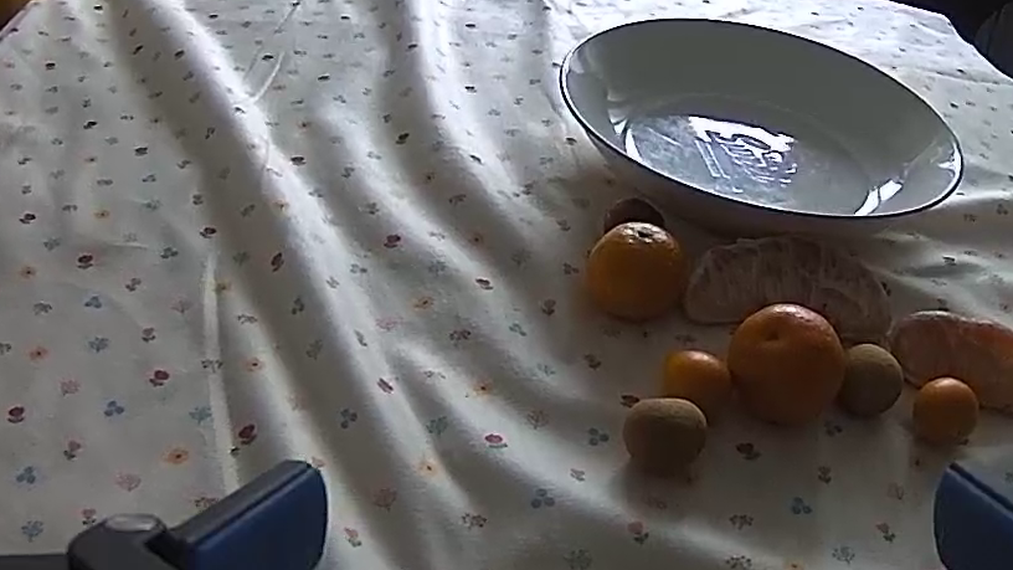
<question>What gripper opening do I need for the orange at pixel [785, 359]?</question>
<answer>Just about 4.0cm.</answer>
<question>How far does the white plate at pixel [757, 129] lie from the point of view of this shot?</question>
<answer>Somewhere near 50.5cm.</answer>
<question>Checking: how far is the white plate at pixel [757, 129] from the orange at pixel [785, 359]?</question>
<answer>21.6cm</answer>
